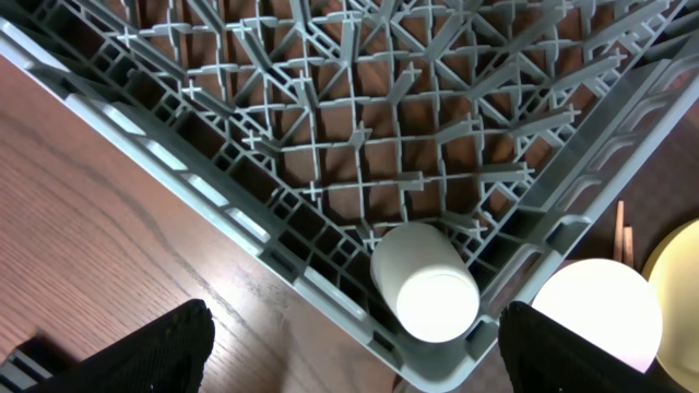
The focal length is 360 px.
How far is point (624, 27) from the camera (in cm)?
28.6
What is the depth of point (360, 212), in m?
0.328
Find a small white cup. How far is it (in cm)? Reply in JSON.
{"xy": [423, 278], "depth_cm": 23.4}
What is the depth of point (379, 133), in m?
0.329
